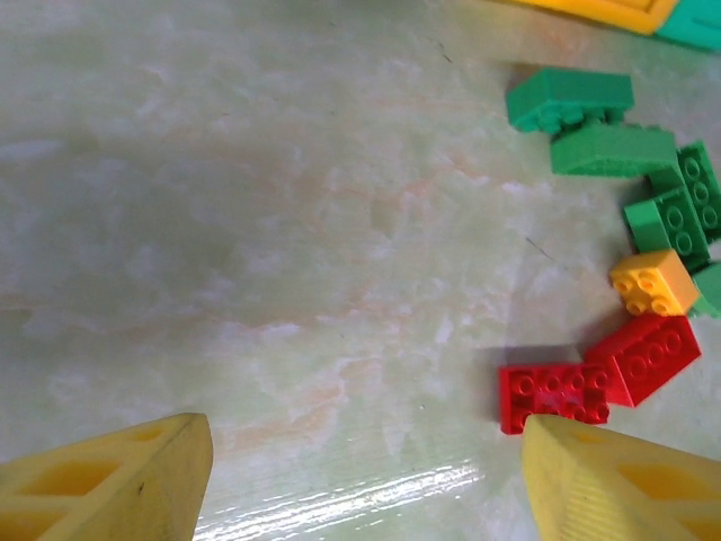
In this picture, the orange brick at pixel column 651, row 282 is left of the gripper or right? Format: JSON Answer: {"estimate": "right"}
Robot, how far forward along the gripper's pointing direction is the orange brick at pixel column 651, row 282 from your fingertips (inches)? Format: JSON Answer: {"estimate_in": 5.6}
